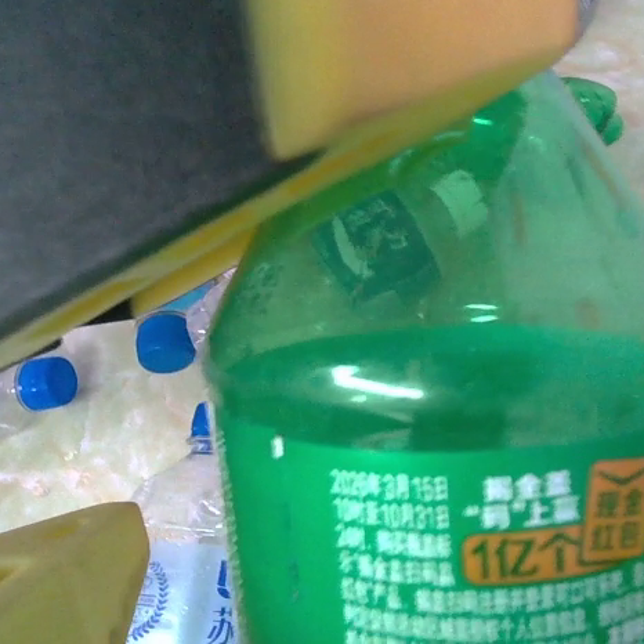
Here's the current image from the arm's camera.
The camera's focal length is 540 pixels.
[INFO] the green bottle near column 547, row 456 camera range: 0.050 metres
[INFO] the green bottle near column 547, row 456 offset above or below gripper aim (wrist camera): up: 0.039 metres
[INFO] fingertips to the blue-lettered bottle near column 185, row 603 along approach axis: 0.067 metres
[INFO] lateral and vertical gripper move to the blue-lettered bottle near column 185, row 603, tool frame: left: 0.070 metres; down: 0.111 metres
